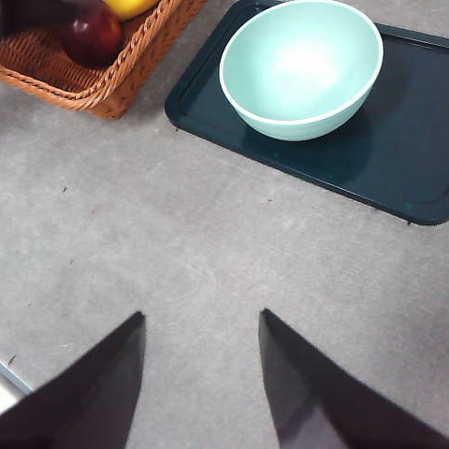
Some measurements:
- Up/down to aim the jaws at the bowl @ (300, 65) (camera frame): up
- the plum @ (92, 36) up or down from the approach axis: up
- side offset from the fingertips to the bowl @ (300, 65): right 8.9cm
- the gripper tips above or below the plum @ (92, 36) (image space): below
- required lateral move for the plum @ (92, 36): left
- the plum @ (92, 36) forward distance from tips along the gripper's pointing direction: 34.3cm
